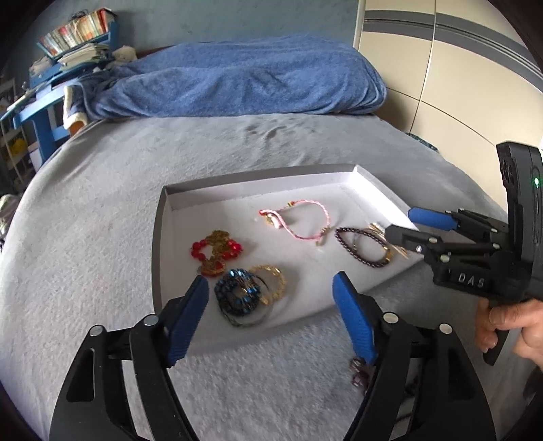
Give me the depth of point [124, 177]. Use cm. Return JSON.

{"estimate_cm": 30.1}

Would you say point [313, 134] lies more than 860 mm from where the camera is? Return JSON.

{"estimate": false}

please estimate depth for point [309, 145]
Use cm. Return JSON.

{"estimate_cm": 44.3}

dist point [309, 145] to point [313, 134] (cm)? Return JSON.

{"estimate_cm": 9.1}

